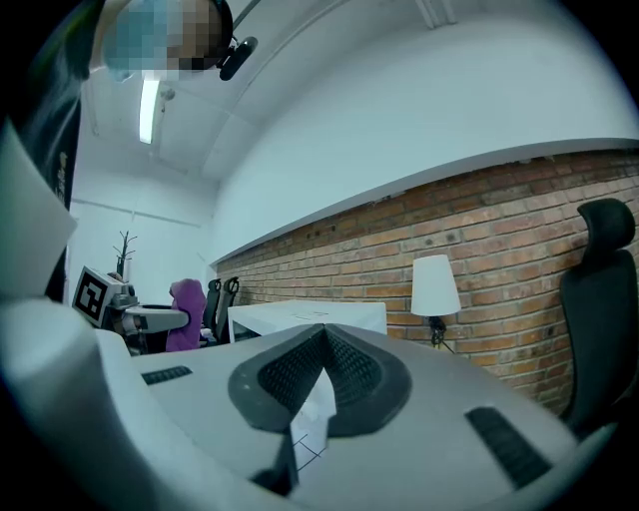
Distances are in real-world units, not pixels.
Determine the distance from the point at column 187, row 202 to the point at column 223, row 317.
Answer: Approximately 2.33 m.
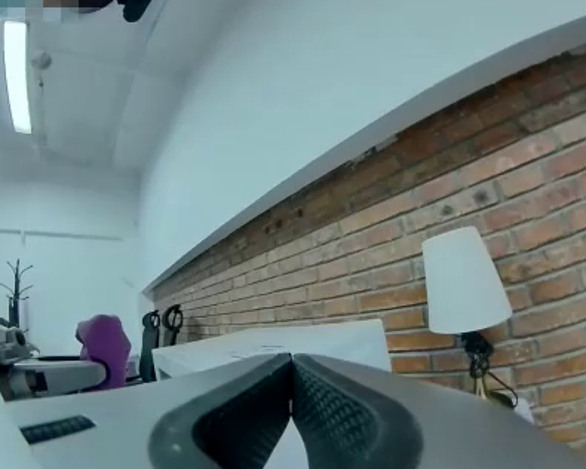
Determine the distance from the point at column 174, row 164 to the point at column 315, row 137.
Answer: Approximately 1.43 m.
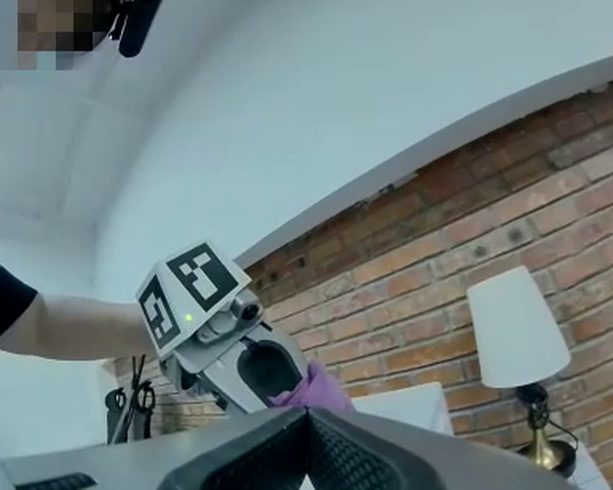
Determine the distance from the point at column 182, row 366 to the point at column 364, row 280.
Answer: Approximately 0.51 m.
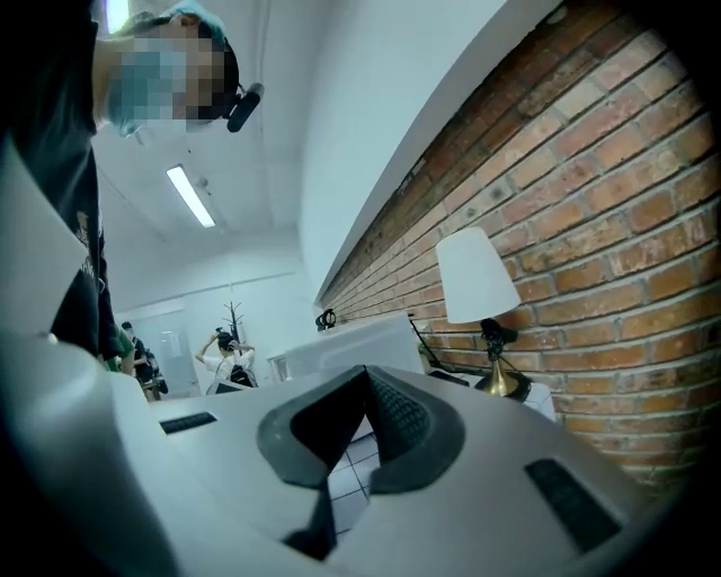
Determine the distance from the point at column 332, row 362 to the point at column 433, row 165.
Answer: Approximately 0.62 m.
